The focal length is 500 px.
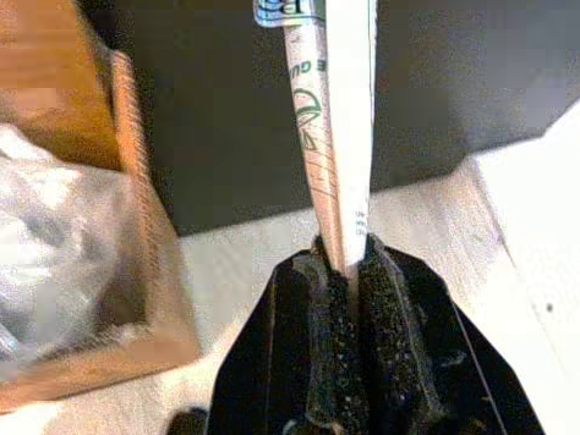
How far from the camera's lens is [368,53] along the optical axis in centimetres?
8.5

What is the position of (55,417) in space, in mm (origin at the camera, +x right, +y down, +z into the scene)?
(-293, 251, 624)

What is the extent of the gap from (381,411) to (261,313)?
2.2 centimetres

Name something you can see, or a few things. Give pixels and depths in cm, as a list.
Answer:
- thin printed paper strip (334, 78): 8.4 cm

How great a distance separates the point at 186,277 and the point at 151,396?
158 mm

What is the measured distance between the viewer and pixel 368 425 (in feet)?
0.222

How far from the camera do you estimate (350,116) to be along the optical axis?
0.277 ft

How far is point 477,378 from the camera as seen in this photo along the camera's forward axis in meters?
0.064

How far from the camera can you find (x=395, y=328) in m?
0.070

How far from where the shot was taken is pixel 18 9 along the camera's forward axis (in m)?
0.268

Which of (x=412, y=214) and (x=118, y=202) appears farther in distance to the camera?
(x=412, y=214)

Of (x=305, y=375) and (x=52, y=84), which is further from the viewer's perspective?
(x=52, y=84)

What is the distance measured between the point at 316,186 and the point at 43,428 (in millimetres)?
672

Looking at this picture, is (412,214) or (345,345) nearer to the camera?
(345,345)

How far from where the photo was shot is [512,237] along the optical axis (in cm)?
74.2

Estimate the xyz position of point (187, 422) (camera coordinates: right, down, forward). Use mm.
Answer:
(-128, 258, 626)

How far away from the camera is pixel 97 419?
62.5 centimetres

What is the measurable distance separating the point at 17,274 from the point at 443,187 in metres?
0.631
